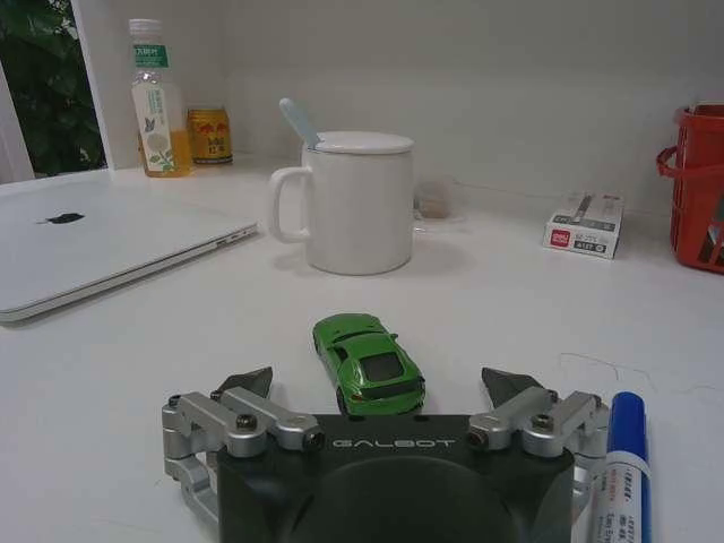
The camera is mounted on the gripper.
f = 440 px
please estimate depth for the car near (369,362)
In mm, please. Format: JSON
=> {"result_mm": 196}
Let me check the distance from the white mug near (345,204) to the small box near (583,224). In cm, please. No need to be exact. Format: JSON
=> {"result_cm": 22}
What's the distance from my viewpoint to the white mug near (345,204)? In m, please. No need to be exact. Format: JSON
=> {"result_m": 0.31}
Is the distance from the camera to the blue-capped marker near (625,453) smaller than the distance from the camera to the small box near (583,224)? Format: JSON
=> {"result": true}
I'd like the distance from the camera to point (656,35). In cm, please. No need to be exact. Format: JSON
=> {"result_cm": 44}
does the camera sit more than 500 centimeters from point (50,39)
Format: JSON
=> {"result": false}
